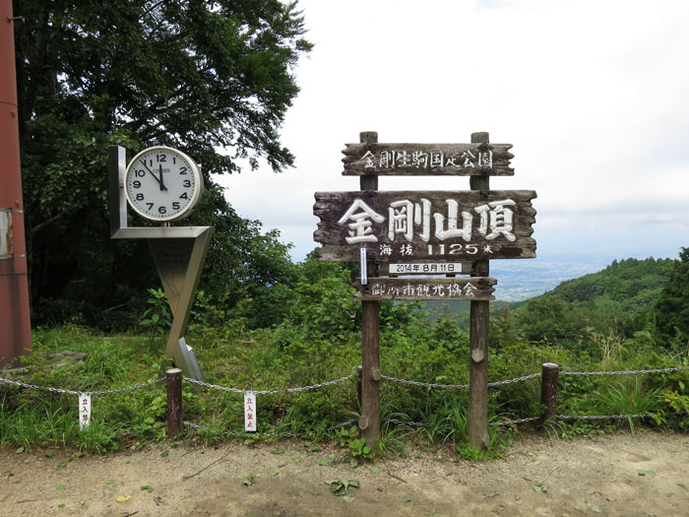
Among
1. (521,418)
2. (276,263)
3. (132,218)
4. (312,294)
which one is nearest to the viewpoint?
(521,418)

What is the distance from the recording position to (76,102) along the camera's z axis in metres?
11.7

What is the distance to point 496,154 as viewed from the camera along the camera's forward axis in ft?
14.0

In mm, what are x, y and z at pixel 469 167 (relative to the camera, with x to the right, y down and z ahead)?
(1238, -893, 4254)

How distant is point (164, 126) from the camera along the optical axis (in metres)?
12.9

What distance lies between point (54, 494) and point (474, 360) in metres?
3.90

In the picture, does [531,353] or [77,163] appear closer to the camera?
[531,353]

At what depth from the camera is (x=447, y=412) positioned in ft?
14.8

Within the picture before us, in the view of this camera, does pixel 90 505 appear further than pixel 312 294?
No

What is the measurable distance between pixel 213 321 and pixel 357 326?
277cm

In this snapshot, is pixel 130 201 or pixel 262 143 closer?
pixel 130 201

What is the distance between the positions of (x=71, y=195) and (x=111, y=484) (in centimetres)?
687

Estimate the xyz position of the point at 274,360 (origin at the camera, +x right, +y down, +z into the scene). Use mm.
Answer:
(-975, 1418, 5973)

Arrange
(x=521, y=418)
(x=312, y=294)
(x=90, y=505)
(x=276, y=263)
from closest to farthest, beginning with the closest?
1. (x=90, y=505)
2. (x=521, y=418)
3. (x=312, y=294)
4. (x=276, y=263)

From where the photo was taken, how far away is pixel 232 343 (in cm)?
743

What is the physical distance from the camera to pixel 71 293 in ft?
48.6

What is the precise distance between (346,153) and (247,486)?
10.3 feet

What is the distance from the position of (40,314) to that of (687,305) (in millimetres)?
17272

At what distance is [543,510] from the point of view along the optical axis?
345 centimetres

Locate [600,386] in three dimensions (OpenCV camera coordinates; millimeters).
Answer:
(3012, 1503, 5066)

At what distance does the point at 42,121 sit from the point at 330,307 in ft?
25.9

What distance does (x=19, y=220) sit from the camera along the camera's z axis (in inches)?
208

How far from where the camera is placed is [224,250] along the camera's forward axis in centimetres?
1136
